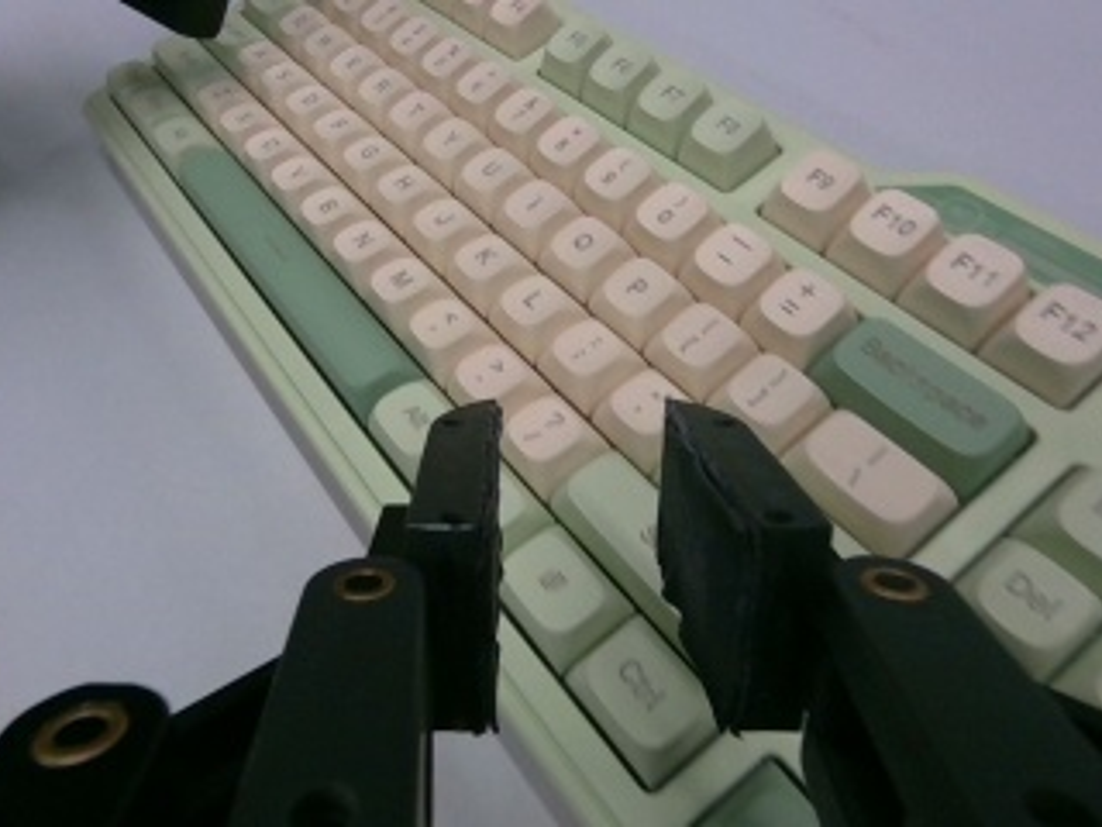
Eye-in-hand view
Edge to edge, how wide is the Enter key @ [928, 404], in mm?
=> 18 mm
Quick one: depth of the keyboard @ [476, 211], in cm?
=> 19.5 cm
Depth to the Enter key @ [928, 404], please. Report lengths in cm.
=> 13.5 cm
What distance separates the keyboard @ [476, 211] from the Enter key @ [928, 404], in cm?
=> 11.6 cm
